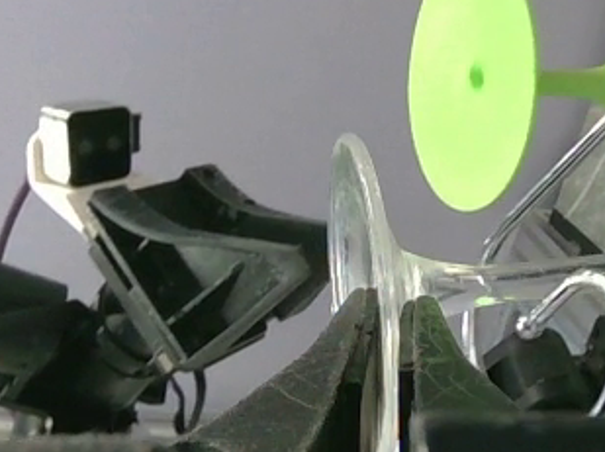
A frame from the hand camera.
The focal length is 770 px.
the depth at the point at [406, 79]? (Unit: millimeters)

743

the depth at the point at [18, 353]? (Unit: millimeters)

442

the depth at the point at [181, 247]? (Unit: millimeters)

381

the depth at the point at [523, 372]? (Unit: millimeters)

534

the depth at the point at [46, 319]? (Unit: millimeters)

446

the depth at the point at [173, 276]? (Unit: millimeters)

391

